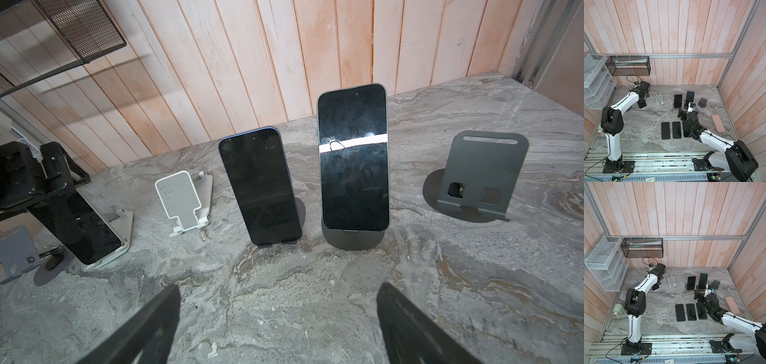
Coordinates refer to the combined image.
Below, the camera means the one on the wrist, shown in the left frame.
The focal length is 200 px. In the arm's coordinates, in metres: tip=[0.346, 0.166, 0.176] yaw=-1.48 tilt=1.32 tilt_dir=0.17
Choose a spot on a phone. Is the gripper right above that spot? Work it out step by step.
Phone: at (79, 230)
Going straight down, the gripper lands at: (327, 359)
Error right in the picture ≈ -0.373 m
Error up in the picture ≈ 0.170 m
Picture right, in the arm's axes = (cos(yaw), sin(yaw)) = (cos(-1.48), sin(-1.48)) = (0.091, -0.996)
Picture up, in the arm's axes = (-sin(yaw), cos(yaw)) = (0.996, 0.091)
Move = error right · picture right + error up · picture up = -0.373 · (0.091, -0.996) + 0.170 · (0.996, 0.091) = (0.135, 0.387) m
Goal = tip + move = (0.346, 0.166) + (0.135, 0.387) = (0.481, 0.553) m
Length of the move = √(0.135² + 0.387²) = 0.410 m
Lined up (within 0.02 m)? 0.410 ≥ 0.02, so no
